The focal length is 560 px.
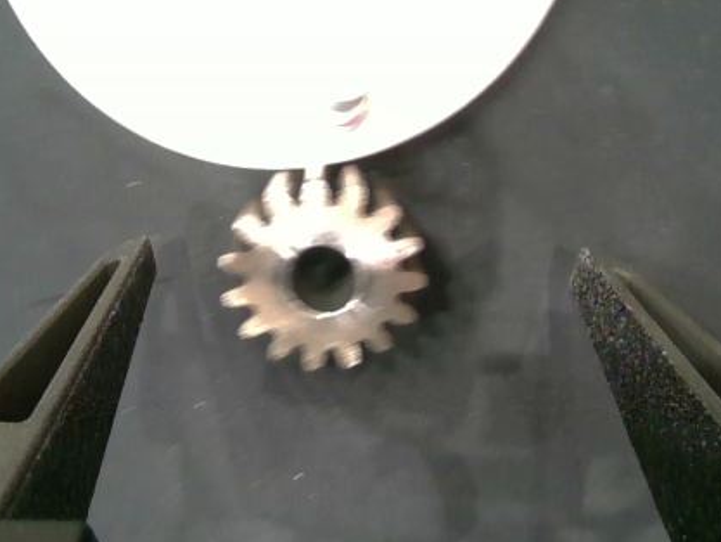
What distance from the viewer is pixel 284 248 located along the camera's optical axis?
13.0 cm

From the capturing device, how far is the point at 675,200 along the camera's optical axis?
0.145 m

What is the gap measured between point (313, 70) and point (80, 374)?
0.269 feet

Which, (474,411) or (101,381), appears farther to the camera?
(474,411)

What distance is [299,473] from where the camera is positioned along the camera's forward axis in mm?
150

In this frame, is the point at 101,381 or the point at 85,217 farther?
the point at 85,217

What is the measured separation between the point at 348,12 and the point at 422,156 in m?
0.037

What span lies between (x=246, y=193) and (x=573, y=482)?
0.115 m

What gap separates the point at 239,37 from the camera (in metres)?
0.125

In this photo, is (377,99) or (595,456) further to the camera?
(595,456)

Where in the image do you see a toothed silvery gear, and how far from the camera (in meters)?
[324, 271], 0.138 meters

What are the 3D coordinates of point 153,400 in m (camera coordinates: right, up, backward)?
(-0.055, -0.034, -0.144)

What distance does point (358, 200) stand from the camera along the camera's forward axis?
12.8cm

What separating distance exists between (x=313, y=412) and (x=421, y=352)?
3.2 cm

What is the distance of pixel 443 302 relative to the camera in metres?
0.145

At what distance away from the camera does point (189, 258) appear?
139 millimetres

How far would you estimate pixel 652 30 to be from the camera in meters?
0.139

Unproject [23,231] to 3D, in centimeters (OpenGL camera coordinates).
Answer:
(-8.6, 1.0, -13.6)
